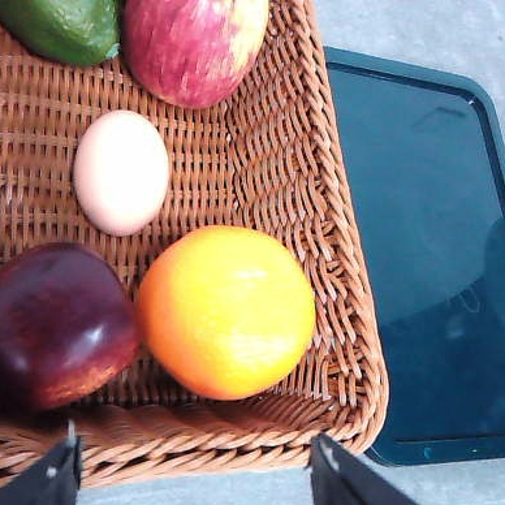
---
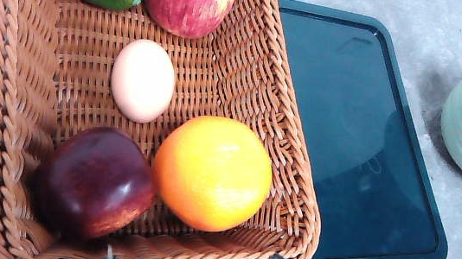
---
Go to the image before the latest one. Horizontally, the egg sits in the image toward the left.
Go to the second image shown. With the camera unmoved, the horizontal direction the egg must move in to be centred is right.
